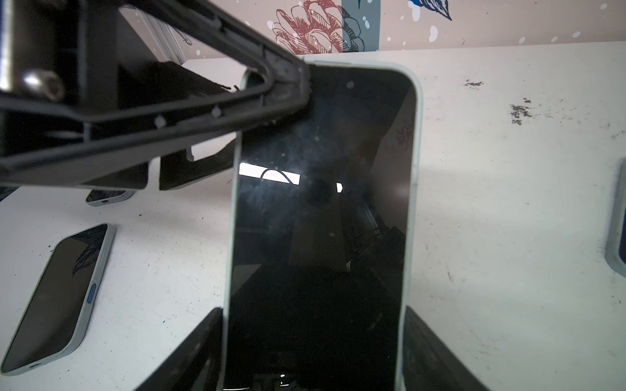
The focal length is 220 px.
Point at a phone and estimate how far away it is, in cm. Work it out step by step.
Position in the image: (324, 189)
Opposite edges: (233, 221), (412, 234)
Apparent size = sqrt((412 - 233)^2 + (234 - 221)^2) = 179 px
True size ≈ 7.1 cm
Depth = focal length * true size / apparent size = 220 * 7.1 / 179 = 8.7 cm
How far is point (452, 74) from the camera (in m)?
0.407
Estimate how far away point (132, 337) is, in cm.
21.9
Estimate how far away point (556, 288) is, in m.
0.187
